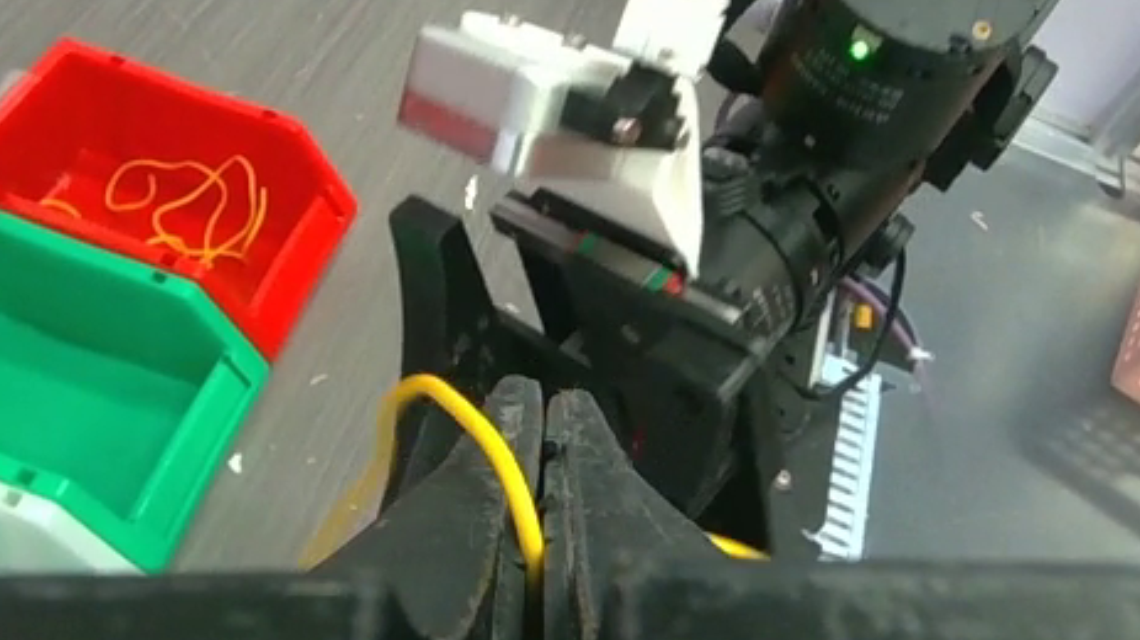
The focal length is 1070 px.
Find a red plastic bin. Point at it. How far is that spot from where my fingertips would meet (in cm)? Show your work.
Where the fingertips would meet: at (535, 397), depth ≈ 14.9 cm
Red plastic bin: at (94, 116), depth ≈ 60.3 cm
Ahead = object depth - fingertip depth = 60.3 - 14.9 = 45.4 cm
Right of the fingertips ≈ -25.8 cm
Down from the fingertips ≈ -10.5 cm
Straight-line distance = sqrt(ahead^2 + right^2 + down^2) = sqrt(45.4^2 + (-25.8)^2 + (-10.5)^2) = 53.3 cm
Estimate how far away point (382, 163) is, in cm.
68.3
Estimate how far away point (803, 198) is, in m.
0.29
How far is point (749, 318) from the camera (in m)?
0.25
